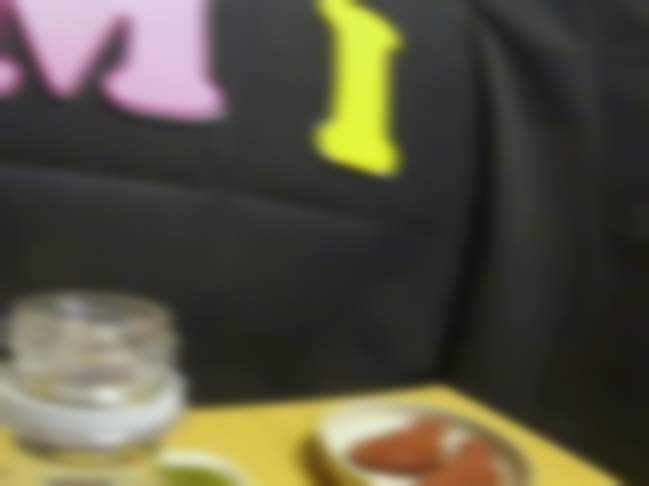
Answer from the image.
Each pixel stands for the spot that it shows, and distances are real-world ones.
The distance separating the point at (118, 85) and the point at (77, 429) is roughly 555 millimetres.
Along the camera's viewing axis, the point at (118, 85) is 539 millimetres out.
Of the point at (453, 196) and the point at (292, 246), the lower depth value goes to the point at (292, 246).
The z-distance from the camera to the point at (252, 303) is 676 millimetres.
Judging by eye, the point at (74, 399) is 75 millimetres from the camera.
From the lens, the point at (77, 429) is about 73 millimetres away.
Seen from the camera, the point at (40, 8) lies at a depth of 475 millimetres.
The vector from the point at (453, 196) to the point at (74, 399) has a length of 931 millimetres.
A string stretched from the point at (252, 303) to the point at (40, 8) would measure 489 millimetres.
